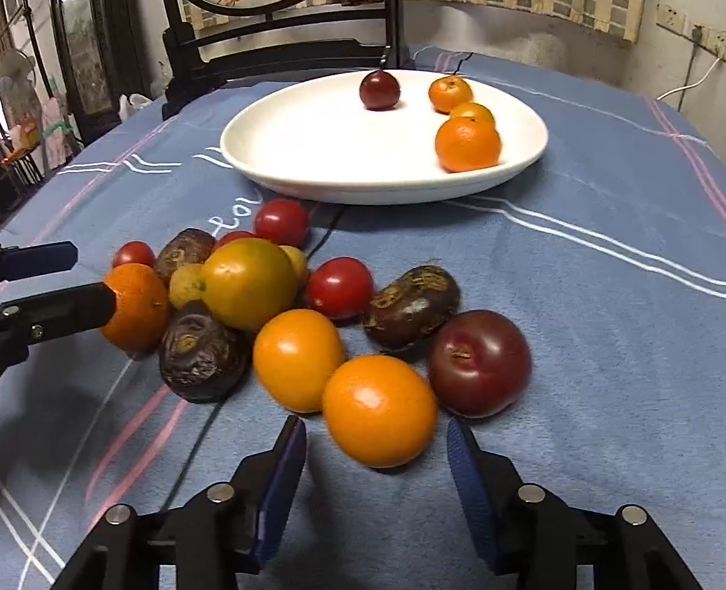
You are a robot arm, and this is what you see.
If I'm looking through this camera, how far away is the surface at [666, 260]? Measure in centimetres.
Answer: I'd say 17.6 cm.
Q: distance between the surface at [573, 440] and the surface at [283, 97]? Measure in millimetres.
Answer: About 366 mm, straight-line.
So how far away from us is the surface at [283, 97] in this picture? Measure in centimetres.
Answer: Roughly 32.0 cm.
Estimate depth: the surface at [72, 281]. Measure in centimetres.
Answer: About 21.0 cm.
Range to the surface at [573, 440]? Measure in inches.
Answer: 4.6 in, roughly.
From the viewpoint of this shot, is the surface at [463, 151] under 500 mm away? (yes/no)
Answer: yes
